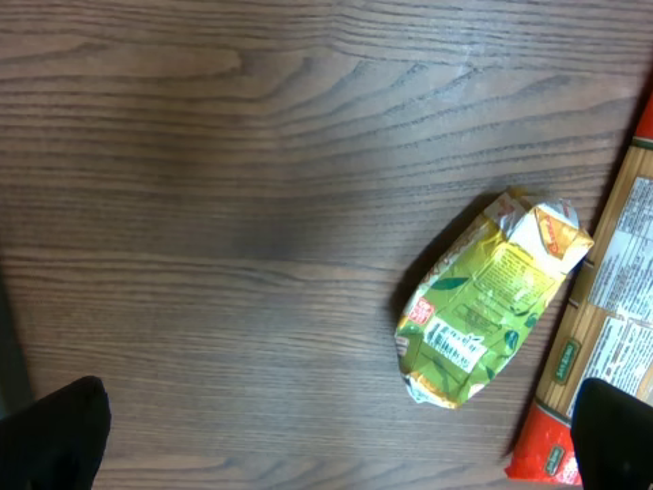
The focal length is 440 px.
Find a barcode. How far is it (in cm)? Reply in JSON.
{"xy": [460, 347], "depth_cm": 26.2}
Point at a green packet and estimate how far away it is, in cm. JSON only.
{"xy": [487, 287], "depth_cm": 24.4}
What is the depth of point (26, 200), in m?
0.273
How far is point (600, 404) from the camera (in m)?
0.080
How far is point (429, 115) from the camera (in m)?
0.259
